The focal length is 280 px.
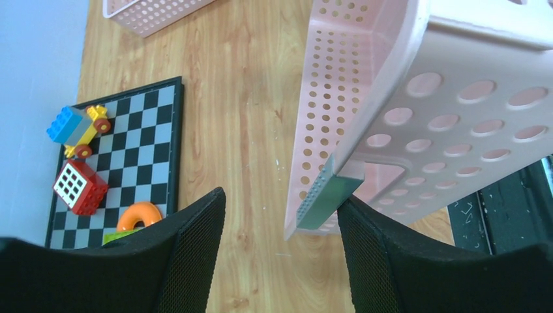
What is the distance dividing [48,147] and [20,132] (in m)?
0.053

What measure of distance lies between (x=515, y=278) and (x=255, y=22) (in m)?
0.529

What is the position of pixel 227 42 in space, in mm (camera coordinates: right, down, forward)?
(-97, -212, 508)

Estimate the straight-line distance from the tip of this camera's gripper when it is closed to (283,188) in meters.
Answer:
0.262

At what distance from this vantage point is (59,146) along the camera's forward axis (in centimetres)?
60.1

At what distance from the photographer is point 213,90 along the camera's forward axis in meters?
0.497

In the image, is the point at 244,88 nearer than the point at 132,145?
Yes

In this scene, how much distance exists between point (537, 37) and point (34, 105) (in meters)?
0.760

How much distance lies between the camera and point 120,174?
0.511 meters

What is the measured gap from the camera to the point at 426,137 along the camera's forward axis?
0.099 m

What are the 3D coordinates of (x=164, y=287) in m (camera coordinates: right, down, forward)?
(-0.032, 0.035, 0.076)

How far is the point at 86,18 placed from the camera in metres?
0.700

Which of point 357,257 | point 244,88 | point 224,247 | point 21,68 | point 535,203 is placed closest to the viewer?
point 357,257

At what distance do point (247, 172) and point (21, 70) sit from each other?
1.704 feet

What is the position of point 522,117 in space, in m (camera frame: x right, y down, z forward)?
(0.079, -0.014, 0.091)

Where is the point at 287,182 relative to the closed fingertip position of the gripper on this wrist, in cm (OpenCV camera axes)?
(0.9, 1.6, 26.0)

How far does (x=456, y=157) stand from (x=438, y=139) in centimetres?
2.0

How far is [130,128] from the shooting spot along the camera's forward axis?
1.728 ft

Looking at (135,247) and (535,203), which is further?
(535,203)

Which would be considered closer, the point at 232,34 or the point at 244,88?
the point at 244,88

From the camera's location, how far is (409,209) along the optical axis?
16.4 centimetres

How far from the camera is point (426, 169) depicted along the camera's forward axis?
0.122 m

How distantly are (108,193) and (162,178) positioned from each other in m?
0.126

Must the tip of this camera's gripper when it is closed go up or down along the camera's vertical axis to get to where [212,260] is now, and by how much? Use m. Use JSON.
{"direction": "down", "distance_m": 0.026}

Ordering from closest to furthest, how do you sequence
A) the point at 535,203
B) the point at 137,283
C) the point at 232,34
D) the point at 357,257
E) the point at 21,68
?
the point at 137,283, the point at 357,257, the point at 535,203, the point at 232,34, the point at 21,68

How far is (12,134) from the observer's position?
52.6 cm

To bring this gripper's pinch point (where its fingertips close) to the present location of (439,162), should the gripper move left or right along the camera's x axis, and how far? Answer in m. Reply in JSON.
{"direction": "right", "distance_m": 0.066}
